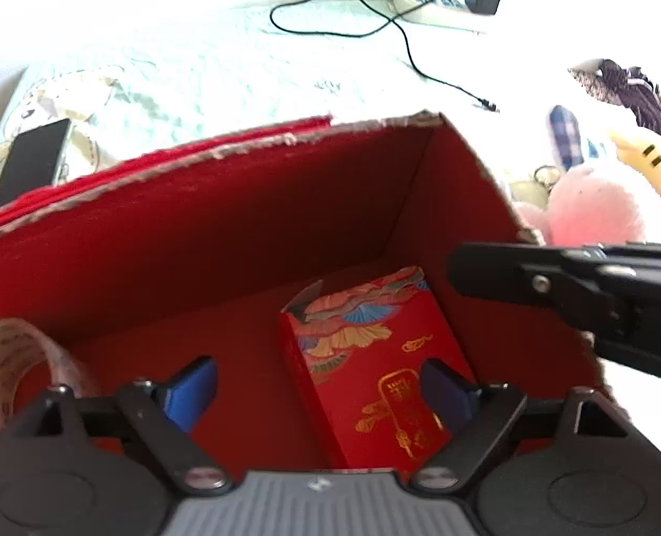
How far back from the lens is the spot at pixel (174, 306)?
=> 221 mm
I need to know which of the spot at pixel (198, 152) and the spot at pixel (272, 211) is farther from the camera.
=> The spot at pixel (272, 211)
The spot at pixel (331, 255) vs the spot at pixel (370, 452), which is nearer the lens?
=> The spot at pixel (370, 452)
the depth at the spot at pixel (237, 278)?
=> 220 mm
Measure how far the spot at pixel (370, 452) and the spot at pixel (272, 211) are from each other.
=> 121 mm
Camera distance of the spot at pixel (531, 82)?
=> 421 mm
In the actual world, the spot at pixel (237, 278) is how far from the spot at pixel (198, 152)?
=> 96 mm
